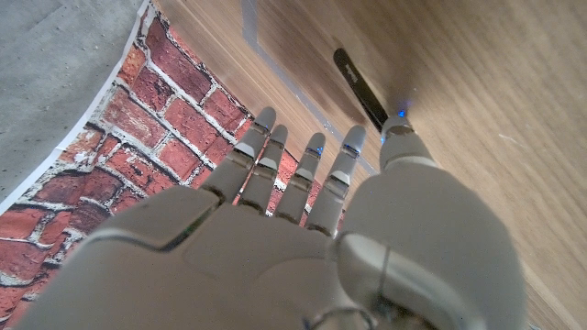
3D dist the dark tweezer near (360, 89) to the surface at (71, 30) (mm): 416
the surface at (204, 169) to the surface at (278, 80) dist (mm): 319
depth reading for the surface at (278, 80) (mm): 232
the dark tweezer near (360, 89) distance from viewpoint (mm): 136
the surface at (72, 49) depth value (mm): 307
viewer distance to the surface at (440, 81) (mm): 100
